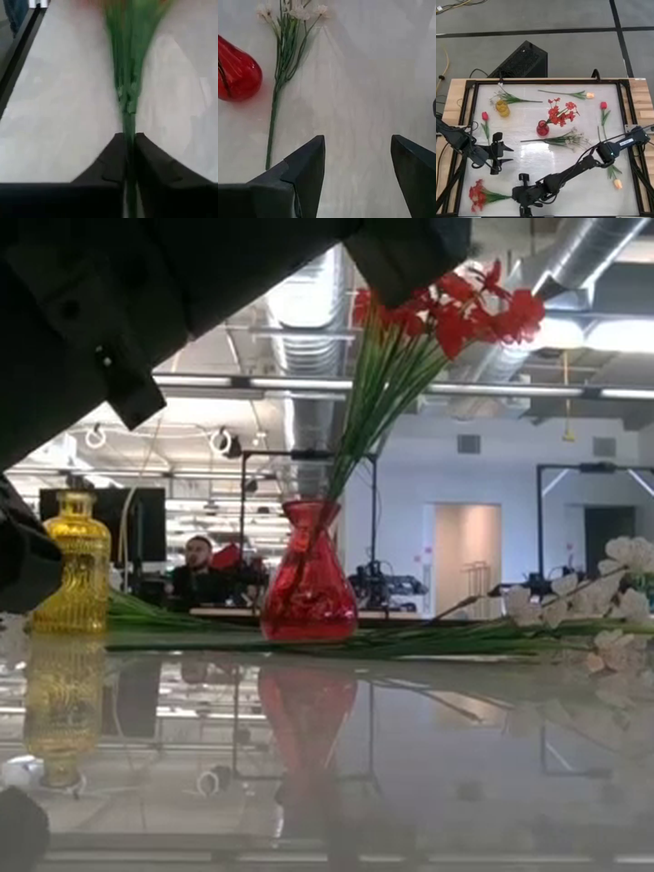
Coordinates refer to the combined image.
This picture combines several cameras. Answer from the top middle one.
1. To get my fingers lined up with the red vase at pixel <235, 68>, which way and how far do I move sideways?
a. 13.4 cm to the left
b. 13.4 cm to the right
a
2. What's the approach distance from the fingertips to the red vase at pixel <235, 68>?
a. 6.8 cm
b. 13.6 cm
b
